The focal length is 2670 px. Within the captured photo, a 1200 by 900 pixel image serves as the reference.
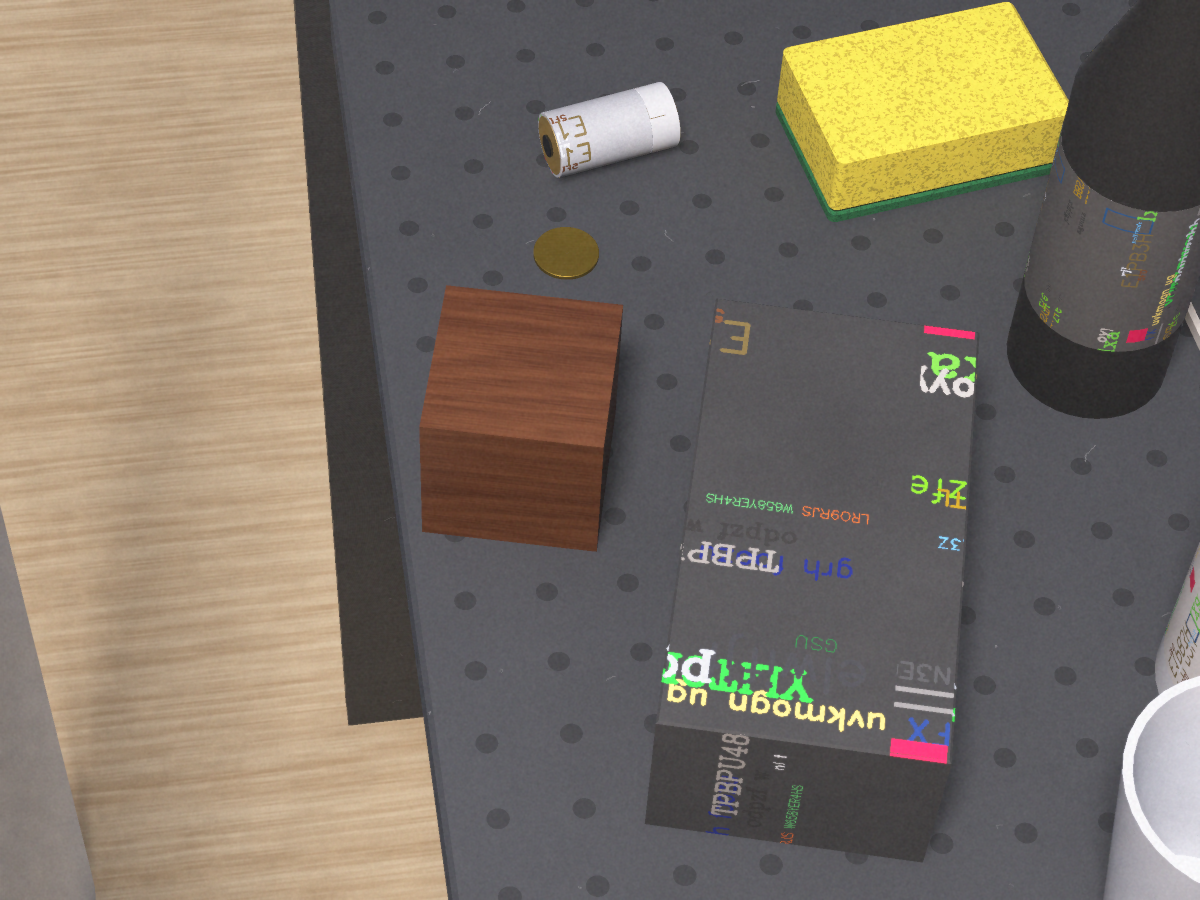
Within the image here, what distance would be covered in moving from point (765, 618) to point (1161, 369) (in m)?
0.22

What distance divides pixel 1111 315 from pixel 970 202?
0.12m

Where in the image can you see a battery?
(609, 129)

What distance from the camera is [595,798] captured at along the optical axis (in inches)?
34.72

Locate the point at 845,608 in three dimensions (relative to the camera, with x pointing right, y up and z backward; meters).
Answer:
(0.078, -0.050, -0.851)

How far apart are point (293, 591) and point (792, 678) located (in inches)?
41.27

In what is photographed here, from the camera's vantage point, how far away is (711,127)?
3.486ft

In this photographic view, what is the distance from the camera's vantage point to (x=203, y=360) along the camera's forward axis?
1.96 meters

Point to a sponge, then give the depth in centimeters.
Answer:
[920,110], 102.2 centimeters

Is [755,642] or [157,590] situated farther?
[157,590]

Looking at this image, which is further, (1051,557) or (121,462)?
(121,462)

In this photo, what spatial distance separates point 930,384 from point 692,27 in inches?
9.98

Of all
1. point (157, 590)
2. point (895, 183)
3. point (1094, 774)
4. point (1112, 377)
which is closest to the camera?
point (1094, 774)

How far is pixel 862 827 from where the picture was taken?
85.8cm

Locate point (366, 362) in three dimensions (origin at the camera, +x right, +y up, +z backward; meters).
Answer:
(-0.129, 0.048, -1.474)

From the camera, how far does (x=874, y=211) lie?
1.04 metres

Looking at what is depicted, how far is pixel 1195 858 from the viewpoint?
87.3 cm

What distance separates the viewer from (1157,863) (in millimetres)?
777

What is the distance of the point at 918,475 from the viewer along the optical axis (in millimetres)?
883
